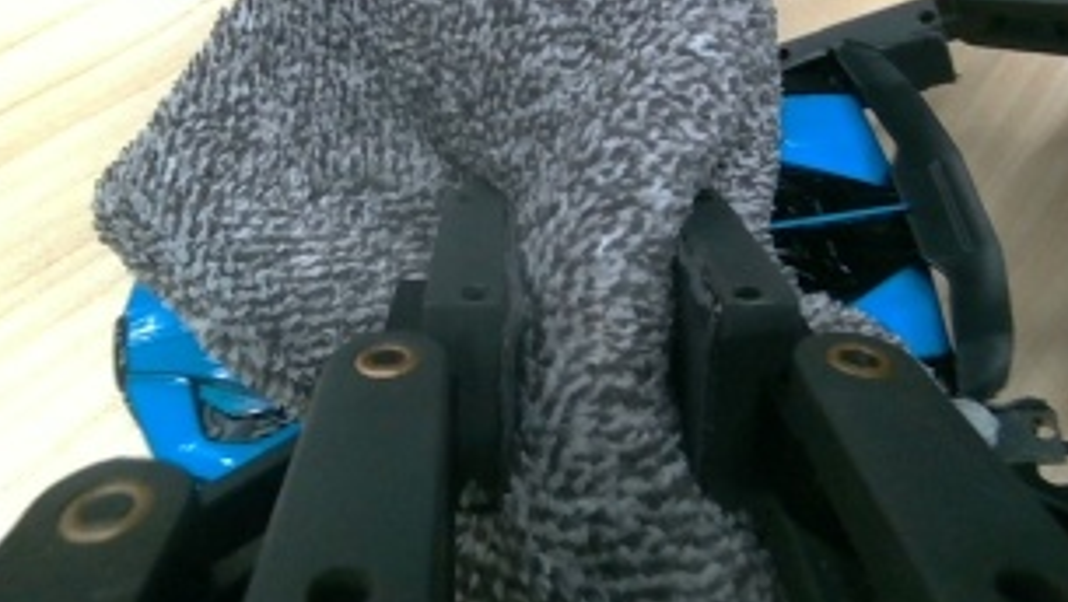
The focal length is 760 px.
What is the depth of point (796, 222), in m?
0.14
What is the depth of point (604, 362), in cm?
7.6
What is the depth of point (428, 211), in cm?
9.9
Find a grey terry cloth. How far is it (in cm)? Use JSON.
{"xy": [498, 36], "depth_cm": 9.5}
